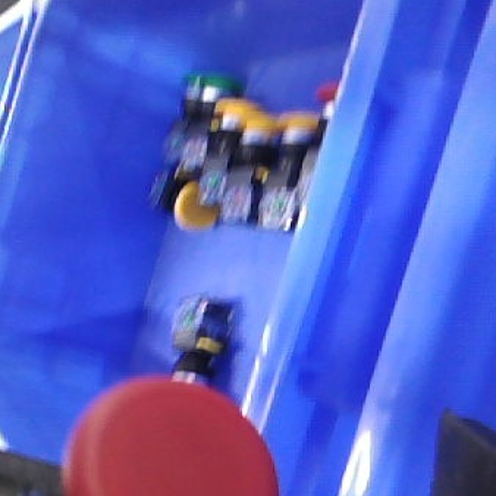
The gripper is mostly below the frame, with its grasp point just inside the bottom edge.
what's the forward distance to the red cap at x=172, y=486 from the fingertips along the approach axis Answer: 0.6 centimeters
